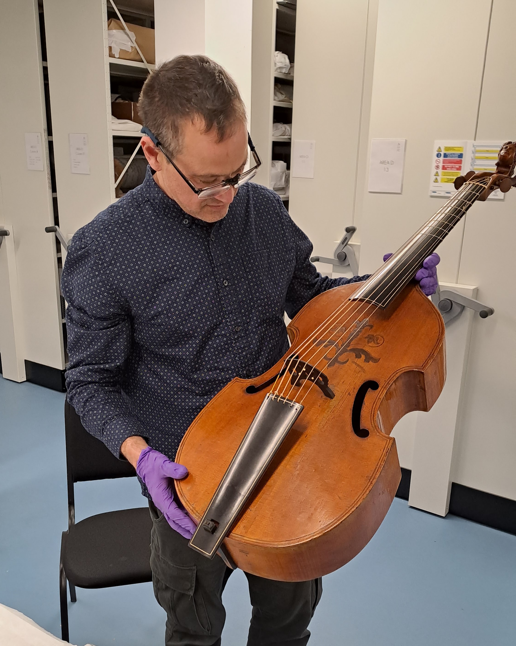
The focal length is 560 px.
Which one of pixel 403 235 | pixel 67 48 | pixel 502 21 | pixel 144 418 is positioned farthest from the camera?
pixel 67 48

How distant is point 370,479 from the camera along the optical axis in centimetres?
86

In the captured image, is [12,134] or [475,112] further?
[12,134]

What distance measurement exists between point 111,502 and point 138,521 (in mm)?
889

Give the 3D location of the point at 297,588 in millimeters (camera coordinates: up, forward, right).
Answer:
(-591, 1246, 89)

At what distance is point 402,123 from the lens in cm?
223

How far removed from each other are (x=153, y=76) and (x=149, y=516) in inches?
49.5

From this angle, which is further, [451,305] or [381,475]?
[451,305]

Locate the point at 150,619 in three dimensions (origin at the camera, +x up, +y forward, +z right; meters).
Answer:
(-1.01, 1.90, -0.36)

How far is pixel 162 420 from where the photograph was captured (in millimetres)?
1222

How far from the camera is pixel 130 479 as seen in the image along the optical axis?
2.72 meters

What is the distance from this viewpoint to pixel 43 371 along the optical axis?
3580 millimetres

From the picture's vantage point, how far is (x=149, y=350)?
119 cm

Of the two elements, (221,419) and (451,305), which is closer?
(221,419)

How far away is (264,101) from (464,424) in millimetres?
2090

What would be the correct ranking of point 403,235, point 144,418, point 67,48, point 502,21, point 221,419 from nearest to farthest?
point 221,419 → point 144,418 → point 502,21 → point 403,235 → point 67,48

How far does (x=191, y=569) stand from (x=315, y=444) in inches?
19.0

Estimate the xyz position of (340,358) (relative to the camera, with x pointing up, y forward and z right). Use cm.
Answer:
(-7, 116, 17)

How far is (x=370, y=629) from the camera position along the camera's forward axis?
186cm

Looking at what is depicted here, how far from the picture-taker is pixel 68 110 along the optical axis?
300 centimetres

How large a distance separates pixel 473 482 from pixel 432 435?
0.27 m

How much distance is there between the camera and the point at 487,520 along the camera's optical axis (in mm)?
2383

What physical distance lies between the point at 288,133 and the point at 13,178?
1.69m
